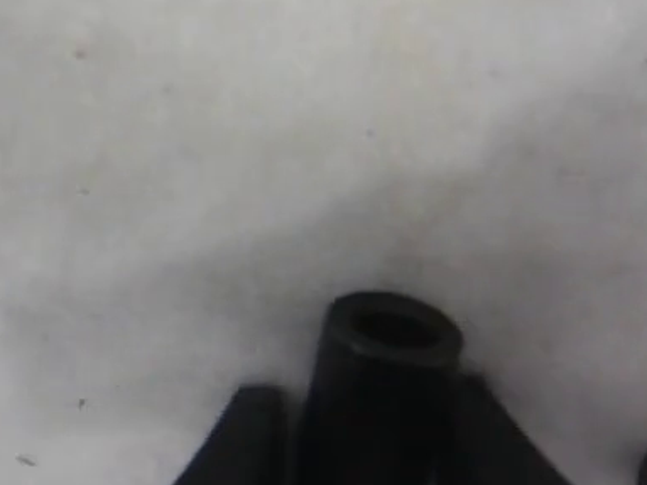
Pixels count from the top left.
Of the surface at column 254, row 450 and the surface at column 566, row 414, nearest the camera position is the surface at column 254, row 450.
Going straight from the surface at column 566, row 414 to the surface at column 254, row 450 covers 4.7 cm.
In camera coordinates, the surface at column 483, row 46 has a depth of 9.8 cm.
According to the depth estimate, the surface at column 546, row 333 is 11.3 cm from the camera.
